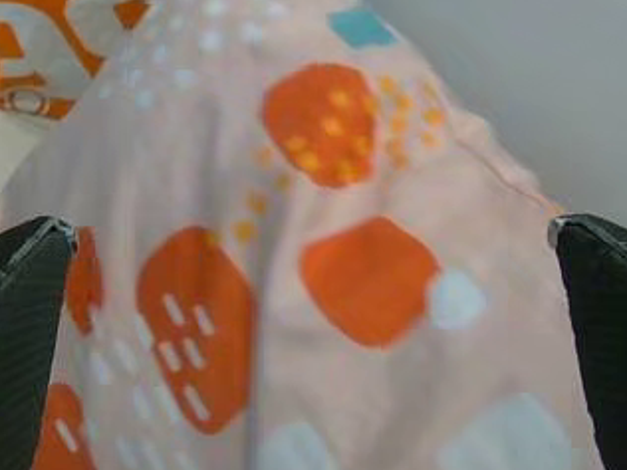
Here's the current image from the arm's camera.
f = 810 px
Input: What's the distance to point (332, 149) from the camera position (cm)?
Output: 38.0 cm
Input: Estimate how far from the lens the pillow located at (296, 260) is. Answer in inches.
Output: 14.3 in
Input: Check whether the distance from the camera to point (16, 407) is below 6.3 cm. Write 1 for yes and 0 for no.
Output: 0
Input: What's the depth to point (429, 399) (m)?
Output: 0.328 m
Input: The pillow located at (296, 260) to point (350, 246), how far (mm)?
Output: 25 mm
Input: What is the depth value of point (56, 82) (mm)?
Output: 1140 mm
